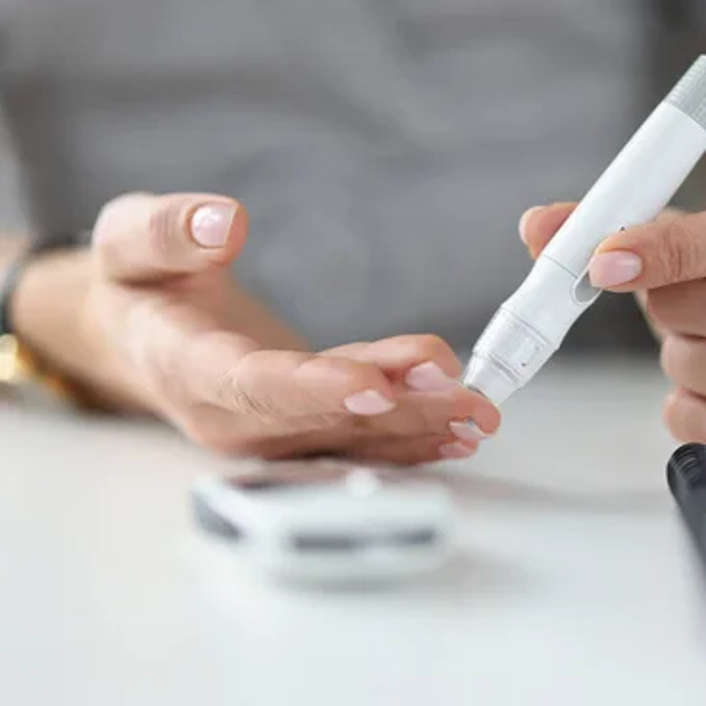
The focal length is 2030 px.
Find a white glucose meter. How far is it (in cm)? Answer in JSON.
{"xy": [327, 520], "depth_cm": 47.9}
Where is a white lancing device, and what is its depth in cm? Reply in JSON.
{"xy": [599, 222], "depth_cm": 57.1}
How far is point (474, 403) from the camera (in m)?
0.560
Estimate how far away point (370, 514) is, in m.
0.480
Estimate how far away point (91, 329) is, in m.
0.678
